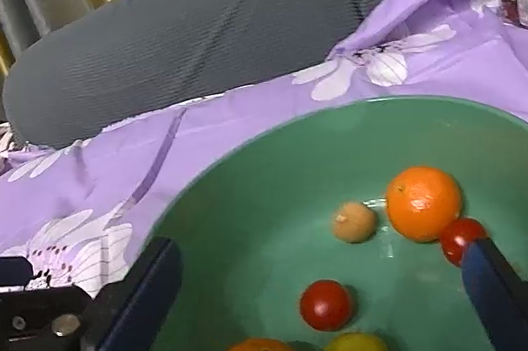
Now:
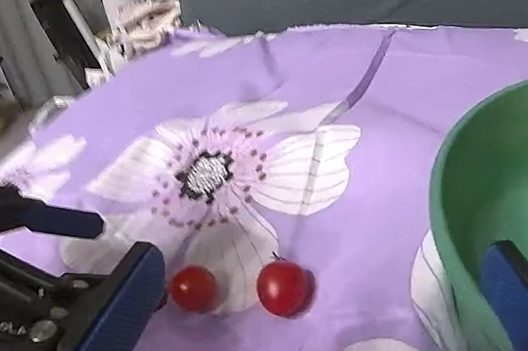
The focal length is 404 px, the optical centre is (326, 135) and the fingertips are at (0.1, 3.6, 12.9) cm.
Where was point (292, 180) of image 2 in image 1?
[91, 283]
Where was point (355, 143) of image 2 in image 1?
[129, 240]
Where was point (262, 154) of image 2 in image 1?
[69, 266]
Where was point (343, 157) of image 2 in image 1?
[122, 255]
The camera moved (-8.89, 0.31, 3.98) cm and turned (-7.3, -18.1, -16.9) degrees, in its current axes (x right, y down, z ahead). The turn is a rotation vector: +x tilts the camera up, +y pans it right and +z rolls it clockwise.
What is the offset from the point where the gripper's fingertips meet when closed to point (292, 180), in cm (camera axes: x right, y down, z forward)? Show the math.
Match in image 1: (91, 283)
Lens distortion: too large to triangulate
Estimated depth ≈ 28.0 cm
Right of the camera = (x - centre x) × depth / focal length = (292 - 326) × 28.0 / 404 = -2.4 cm
Down from the camera = (y - centre y) × depth / focal length = (180 - 135) × 28.0 / 404 = 3.1 cm
From the fingertips = (right, down, depth) - fingertips = (-2.4, 3.1, 28.0) - (0.1, 3.6, 12.9) = (-2.5, -0.5, 15.1) cm
Between the fingers? no
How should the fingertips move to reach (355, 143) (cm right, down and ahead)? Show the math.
Match in image 1: (129, 240)
Lens distortion: too large to triangulate
Estimated depth ≈ 27.9 cm
Right of the camera = (x - centre x) × depth / focal length = (355 - 326) × 27.9 / 404 = 2.0 cm
Down from the camera = (y - centre y) × depth / focal length = (143 - 135) × 27.9 / 404 = 0.6 cm
From the fingertips = (right, down, depth) - fingertips = (2.0, 0.6, 27.9) - (0.1, 3.6, 12.9) = (1.9, -3.0, 15.0) cm
Between the fingers? no
